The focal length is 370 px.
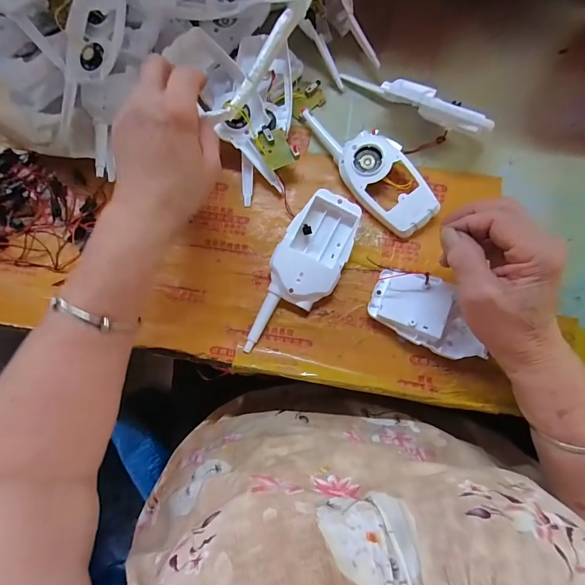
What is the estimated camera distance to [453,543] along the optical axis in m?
0.186

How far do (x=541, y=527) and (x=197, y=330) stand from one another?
0.282 meters

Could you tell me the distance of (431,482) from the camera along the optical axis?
0.234m

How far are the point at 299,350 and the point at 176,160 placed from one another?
19.3 cm

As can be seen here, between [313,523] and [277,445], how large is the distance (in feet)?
0.376

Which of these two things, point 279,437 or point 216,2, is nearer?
point 279,437

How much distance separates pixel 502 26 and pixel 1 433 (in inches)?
24.31

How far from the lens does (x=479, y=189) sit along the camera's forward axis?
369 mm

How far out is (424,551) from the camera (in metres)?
0.188

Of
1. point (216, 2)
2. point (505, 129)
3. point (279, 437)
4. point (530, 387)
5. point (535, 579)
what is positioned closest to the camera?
point (535, 579)

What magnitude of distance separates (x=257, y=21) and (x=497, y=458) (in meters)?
0.513

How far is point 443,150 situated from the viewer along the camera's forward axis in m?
0.380

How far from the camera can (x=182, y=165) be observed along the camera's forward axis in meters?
0.254

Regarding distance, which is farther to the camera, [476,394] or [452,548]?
[476,394]

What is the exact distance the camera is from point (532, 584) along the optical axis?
166mm

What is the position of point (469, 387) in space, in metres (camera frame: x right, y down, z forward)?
(0.160, 0.086, 0.332)

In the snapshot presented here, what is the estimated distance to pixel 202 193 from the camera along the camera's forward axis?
26.9 centimetres

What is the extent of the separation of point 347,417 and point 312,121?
0.301 metres

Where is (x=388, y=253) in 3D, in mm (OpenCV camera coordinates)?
(94, -38, 359)

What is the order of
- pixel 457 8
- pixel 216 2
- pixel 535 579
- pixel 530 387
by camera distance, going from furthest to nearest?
pixel 457 8, pixel 216 2, pixel 530 387, pixel 535 579

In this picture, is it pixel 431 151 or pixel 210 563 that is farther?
pixel 431 151

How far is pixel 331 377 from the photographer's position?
32.4 centimetres

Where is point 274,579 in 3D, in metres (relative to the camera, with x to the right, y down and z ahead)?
(-0.008, 0.132, 0.169)
